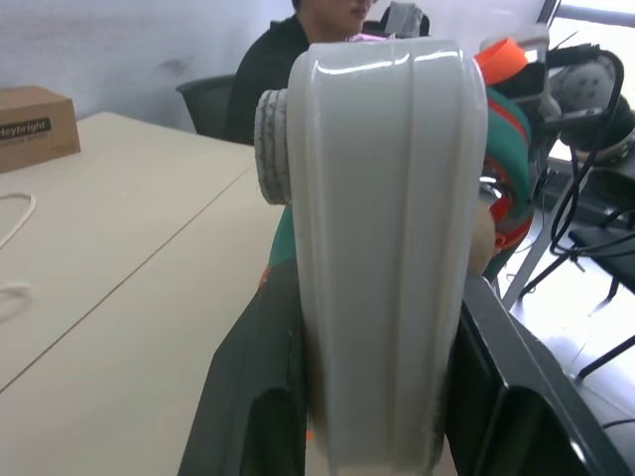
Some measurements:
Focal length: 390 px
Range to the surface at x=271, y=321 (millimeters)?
64 mm
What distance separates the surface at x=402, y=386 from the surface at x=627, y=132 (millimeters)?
397 mm
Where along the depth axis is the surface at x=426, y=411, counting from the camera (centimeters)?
6.5 cm
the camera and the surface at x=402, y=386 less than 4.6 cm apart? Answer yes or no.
no
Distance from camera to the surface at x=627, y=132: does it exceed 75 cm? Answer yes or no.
no
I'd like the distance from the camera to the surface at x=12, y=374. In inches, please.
11.5 in
